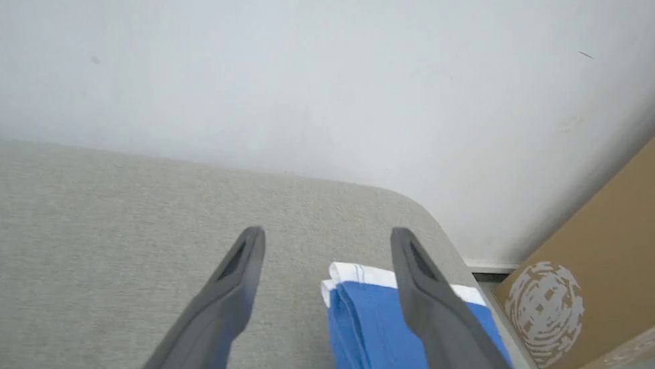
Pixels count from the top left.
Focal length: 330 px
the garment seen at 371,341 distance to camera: 0.189 metres
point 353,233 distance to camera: 0.347 metres
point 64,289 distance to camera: 0.202 metres
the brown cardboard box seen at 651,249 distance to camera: 0.565 metres
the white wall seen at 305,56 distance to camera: 0.433 metres
